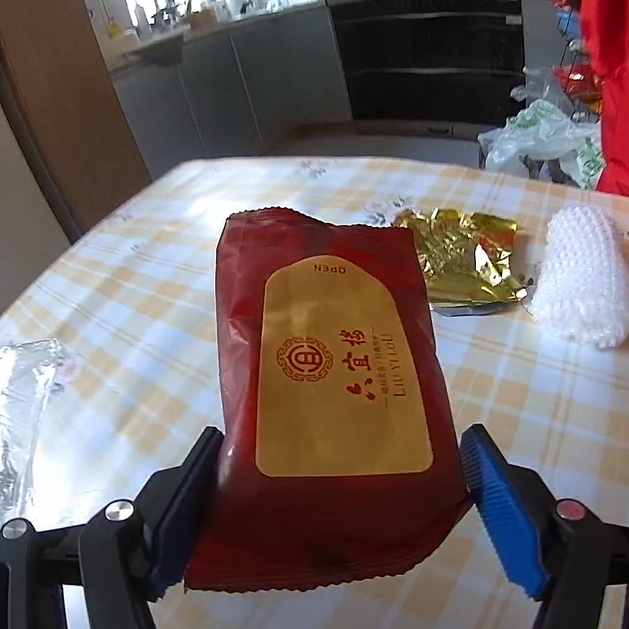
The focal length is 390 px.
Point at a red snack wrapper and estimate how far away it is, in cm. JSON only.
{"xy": [325, 384], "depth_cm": 10.5}
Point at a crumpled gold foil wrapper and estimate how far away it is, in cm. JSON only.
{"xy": [465, 256], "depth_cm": 29.1}
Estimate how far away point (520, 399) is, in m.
0.224
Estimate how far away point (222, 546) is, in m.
0.085
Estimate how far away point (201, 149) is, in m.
1.459
